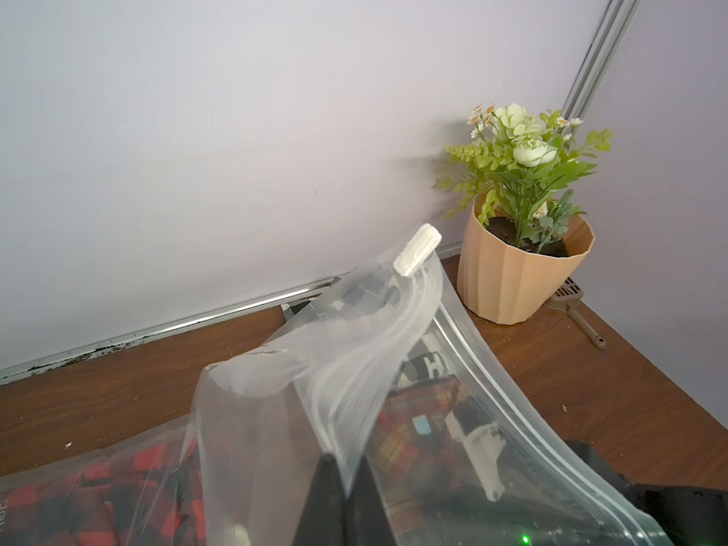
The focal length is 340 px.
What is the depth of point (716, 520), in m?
0.228
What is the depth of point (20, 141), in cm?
38.6
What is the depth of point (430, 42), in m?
0.508
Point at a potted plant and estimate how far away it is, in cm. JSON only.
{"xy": [524, 156], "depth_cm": 47.4}
